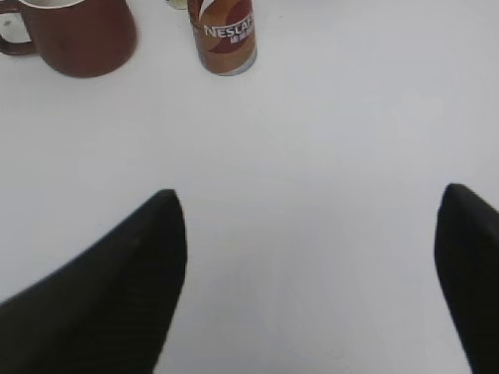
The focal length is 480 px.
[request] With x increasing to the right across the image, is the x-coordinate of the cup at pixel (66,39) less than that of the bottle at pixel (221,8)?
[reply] yes
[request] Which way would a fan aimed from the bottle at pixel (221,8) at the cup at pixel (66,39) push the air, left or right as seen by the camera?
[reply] left
